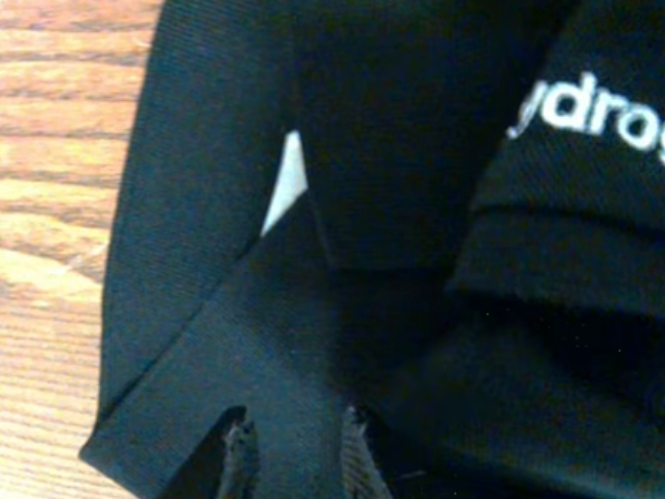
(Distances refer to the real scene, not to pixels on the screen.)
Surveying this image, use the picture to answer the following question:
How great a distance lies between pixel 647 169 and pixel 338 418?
8.0 centimetres

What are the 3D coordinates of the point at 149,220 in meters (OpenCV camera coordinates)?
(-0.047, -0.007, 0.124)

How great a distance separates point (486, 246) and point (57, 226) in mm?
116

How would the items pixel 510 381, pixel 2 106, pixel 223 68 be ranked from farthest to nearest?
pixel 2 106 → pixel 223 68 → pixel 510 381

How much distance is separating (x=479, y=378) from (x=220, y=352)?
2.44 inches

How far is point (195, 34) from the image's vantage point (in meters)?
0.115

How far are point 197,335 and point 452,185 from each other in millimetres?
71

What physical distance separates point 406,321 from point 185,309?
2.22 inches

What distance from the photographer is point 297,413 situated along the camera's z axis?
0.120 meters

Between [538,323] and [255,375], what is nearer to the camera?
[538,323]

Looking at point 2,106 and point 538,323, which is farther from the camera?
point 2,106

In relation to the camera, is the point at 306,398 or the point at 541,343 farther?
the point at 306,398

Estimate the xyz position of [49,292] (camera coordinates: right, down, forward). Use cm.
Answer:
(-8.3, 1.3, 14.1)

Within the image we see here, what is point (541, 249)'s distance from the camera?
0.086 metres

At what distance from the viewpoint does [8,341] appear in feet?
0.485

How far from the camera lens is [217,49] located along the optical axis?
114 millimetres

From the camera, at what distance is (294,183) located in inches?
4.51

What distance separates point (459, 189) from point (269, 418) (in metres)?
0.070

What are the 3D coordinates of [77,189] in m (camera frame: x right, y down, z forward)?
(-0.071, -0.017, 0.134)

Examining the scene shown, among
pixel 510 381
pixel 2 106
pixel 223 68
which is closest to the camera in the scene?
pixel 510 381

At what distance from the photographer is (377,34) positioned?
10.4 cm

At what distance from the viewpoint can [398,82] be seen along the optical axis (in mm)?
104

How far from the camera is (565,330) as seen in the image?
93mm
